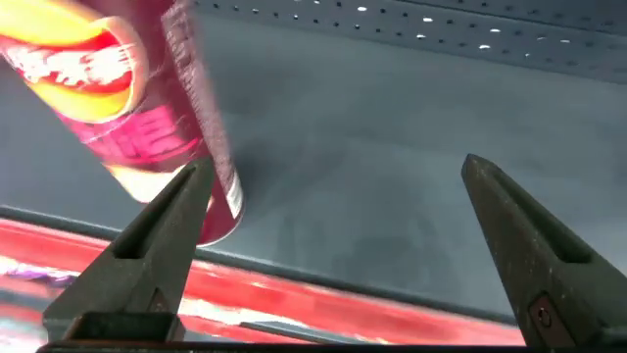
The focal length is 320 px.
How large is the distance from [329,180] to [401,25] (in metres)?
0.223

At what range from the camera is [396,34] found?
383mm

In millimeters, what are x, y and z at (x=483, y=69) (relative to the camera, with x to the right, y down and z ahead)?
(203, -132, 385)

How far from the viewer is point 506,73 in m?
0.381

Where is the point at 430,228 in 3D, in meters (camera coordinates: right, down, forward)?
(0.094, 0.041, 0.260)

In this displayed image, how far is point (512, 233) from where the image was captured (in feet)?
0.301

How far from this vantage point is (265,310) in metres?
0.229

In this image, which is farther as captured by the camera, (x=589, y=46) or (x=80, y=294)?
(x=589, y=46)

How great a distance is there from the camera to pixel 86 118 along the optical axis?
0.110 m

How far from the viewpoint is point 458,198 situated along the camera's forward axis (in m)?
0.279

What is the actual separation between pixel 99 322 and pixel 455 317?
0.737ft

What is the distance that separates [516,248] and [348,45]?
35.0 cm

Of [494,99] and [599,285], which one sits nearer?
[599,285]

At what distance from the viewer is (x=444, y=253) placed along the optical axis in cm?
24.9

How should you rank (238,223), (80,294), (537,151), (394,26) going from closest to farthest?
(80,294) → (238,223) → (537,151) → (394,26)

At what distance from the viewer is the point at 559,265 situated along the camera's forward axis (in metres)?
0.076

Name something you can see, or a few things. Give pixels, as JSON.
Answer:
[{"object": "maroon chip can", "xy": [137, 108]}]

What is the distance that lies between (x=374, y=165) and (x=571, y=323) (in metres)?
0.228
